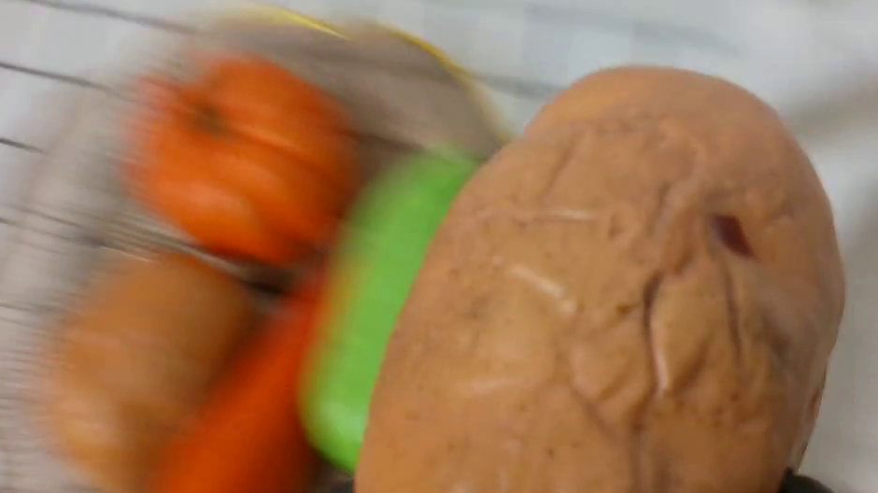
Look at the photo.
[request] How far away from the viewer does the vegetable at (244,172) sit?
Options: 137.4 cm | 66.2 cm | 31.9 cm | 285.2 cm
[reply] 31.9 cm
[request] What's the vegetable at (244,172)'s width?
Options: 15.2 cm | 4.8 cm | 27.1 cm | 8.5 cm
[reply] 8.5 cm
